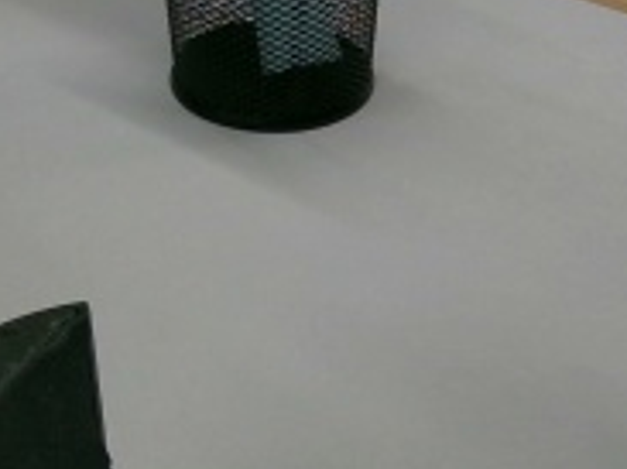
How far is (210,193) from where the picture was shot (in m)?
0.257

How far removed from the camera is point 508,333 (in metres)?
0.209

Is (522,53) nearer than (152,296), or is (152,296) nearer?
(152,296)

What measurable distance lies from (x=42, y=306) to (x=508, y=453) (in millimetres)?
134

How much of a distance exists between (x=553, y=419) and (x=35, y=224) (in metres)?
0.167

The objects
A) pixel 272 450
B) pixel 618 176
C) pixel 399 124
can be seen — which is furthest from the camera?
pixel 399 124

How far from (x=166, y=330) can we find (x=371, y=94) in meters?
0.147

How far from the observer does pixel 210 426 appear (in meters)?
0.184

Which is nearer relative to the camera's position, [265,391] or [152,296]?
[265,391]

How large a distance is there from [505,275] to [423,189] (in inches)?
1.89

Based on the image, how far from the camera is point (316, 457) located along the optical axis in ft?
0.580

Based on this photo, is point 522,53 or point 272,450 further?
point 522,53

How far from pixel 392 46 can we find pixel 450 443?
8.50 inches

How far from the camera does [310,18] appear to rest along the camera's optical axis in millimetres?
264

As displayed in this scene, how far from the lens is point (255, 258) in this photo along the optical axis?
0.232 meters

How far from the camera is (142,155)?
0.897ft

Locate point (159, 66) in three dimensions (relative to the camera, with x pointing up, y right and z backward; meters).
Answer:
(0.070, -0.064, -0.324)

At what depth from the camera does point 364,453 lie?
177 mm

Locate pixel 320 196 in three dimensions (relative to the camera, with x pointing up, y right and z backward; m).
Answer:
(0.013, 0.003, -0.257)

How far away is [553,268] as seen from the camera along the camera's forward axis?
0.230 metres

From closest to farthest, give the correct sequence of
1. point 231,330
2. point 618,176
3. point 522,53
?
point 231,330 → point 618,176 → point 522,53

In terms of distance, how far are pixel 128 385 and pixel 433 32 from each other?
23.7cm

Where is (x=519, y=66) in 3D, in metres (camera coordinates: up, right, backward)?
(0.075, 0.093, -0.334)
